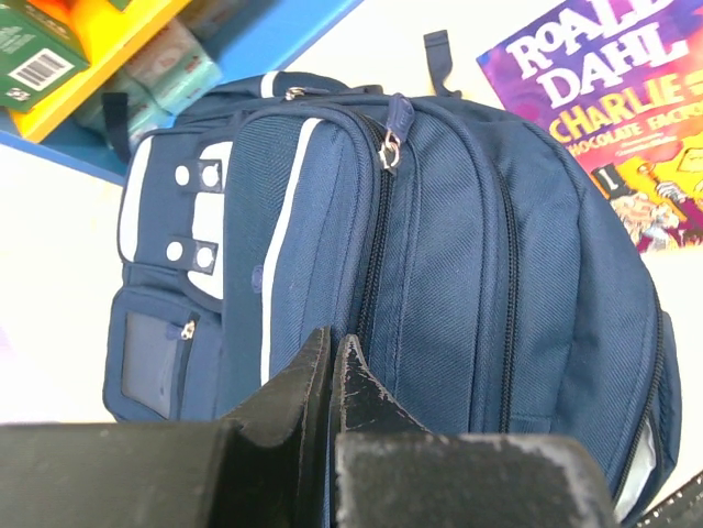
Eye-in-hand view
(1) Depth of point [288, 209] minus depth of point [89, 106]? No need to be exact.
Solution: -9 inches.
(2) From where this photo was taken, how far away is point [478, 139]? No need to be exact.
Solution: 7 inches.
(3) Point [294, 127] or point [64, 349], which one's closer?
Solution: Point [294, 127].
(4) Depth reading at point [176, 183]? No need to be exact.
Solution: 13 inches.
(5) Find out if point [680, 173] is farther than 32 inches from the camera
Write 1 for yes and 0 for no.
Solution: 0
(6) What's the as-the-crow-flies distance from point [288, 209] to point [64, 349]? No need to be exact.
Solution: 18 inches.
